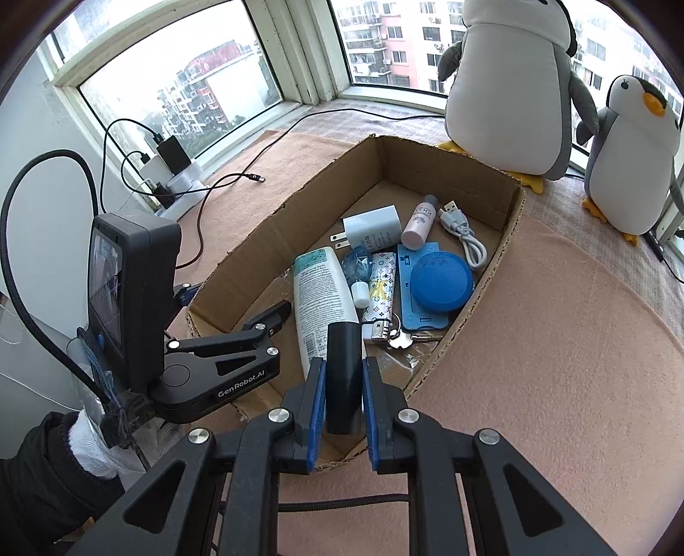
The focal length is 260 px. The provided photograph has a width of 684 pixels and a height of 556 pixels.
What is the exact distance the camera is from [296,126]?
432 mm

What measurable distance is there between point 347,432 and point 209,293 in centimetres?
15.8

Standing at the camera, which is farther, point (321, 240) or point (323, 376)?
point (321, 240)

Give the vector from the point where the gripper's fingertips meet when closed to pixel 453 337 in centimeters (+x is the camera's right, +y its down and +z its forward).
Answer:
(5.7, -1.5, 0.2)

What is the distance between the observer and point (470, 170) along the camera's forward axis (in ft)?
0.66

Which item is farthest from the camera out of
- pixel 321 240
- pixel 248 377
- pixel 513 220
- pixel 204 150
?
pixel 204 150

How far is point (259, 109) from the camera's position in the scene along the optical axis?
45.1 cm

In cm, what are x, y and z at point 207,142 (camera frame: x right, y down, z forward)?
(-27.6, -31.6, 42.0)

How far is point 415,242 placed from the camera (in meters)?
0.21

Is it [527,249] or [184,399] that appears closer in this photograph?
[184,399]

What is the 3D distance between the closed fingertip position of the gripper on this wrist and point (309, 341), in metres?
0.06

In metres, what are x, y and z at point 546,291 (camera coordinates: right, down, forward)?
(0.185, -0.005, 0.188)

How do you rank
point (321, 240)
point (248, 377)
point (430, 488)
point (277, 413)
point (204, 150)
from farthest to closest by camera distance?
point (204, 150)
point (321, 240)
point (248, 377)
point (277, 413)
point (430, 488)

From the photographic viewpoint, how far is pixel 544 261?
0.658 feet

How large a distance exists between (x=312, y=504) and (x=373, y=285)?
0.596 feet

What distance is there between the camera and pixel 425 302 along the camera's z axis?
18.7 cm

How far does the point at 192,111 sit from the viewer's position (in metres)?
0.35

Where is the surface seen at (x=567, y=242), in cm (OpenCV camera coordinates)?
(23.9, -5.8, 20.1)

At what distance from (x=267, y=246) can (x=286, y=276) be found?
0.04m

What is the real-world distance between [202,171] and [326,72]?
334mm

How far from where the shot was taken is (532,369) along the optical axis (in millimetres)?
164

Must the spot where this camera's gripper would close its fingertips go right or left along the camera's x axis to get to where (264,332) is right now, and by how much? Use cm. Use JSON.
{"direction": "left", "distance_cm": 5.5}

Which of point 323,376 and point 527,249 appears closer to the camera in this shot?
point 323,376

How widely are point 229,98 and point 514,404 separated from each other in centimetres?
64.9

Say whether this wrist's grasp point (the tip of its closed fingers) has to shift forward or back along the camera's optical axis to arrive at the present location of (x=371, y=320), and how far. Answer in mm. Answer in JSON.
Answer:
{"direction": "forward", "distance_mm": 66}

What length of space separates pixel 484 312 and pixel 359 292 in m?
0.10

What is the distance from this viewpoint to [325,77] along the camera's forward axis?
1.379ft
